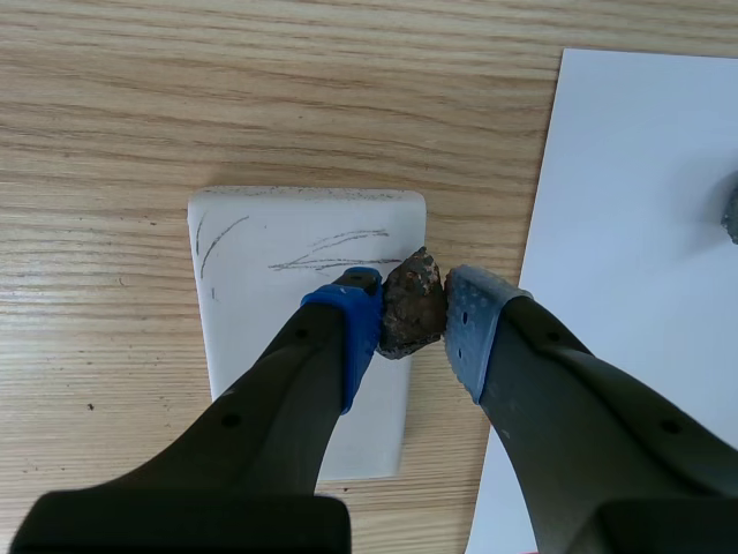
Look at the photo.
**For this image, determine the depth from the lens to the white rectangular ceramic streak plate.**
around 122 mm

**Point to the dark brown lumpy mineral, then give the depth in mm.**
<412, 302>, 134 mm

